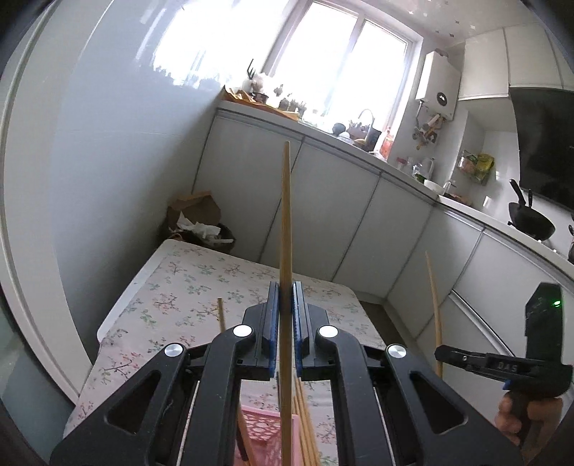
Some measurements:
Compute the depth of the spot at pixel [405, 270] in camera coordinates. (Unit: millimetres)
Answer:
1141 mm
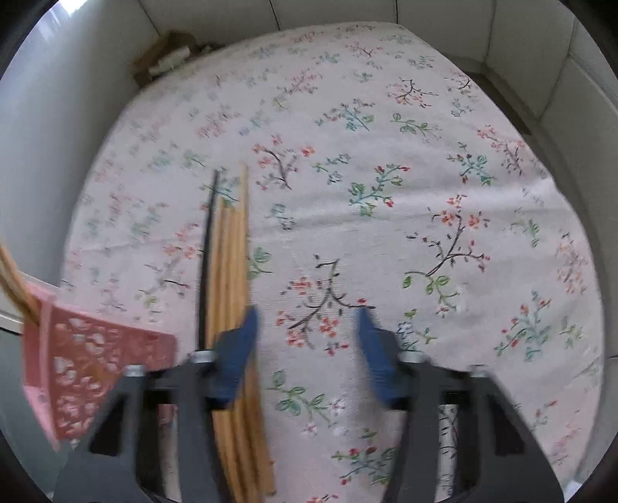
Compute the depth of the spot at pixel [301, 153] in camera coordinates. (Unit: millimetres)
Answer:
173 mm
